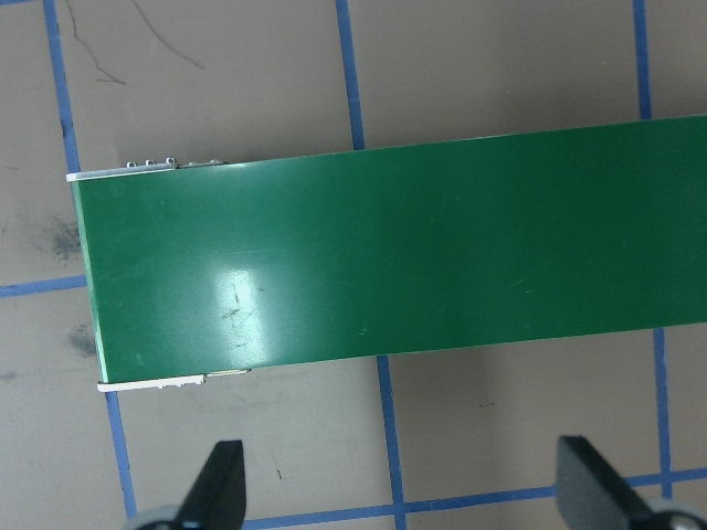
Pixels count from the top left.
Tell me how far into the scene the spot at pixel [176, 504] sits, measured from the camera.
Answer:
About 46.2cm
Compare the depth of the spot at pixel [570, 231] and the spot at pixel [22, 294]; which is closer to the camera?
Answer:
The spot at pixel [570, 231]
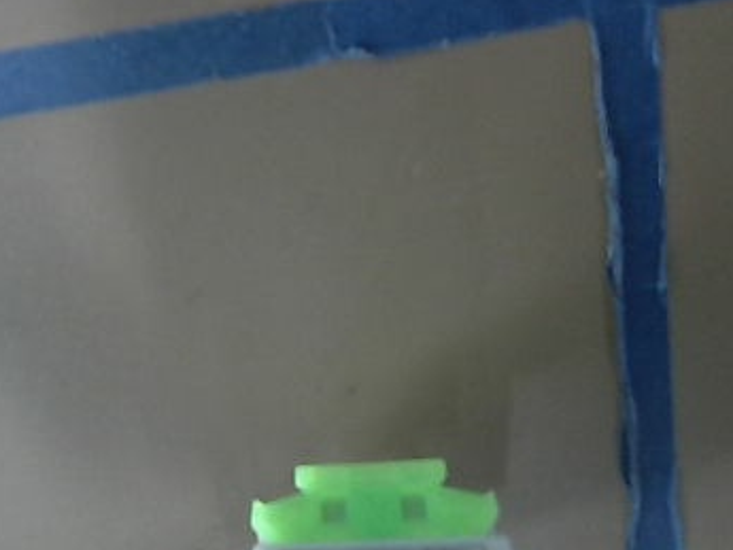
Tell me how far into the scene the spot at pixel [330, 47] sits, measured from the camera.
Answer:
About 14.6cm
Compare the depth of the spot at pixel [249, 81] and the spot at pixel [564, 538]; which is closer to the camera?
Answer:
The spot at pixel [249, 81]
